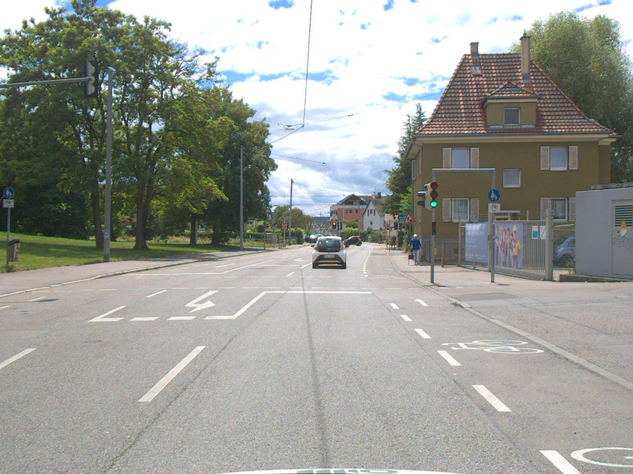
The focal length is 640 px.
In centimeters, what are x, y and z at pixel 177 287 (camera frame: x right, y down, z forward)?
(-449, 155, 2055)

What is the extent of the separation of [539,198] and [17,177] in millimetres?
32264

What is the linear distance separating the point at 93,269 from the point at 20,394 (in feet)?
82.1

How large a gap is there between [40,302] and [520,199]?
88.8 ft

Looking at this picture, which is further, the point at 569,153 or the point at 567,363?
the point at 569,153

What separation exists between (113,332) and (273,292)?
24.8 ft

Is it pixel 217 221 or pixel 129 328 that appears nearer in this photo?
pixel 129 328

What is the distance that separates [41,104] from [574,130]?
3270cm

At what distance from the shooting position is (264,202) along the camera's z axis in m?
69.7

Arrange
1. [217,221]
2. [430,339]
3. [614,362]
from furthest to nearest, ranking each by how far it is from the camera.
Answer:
[217,221] → [430,339] → [614,362]

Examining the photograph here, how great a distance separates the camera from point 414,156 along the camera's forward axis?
43.0m

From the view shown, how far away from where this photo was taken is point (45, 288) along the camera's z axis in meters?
21.1

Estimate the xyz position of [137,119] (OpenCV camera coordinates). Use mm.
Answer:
(-13656, -8520, 48605)

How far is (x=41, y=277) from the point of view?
981 inches

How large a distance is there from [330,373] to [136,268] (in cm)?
2731

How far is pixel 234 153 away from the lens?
2621 inches

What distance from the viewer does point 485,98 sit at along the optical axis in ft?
118

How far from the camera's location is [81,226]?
74.6 metres

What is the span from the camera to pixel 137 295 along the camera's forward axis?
713 inches

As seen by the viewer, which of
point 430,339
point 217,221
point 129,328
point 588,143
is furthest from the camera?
point 217,221

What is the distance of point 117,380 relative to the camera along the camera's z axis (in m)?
6.96

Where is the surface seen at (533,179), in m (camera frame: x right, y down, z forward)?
(12.23, -3.10, 36.03)

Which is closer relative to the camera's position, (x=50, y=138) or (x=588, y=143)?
(x=588, y=143)
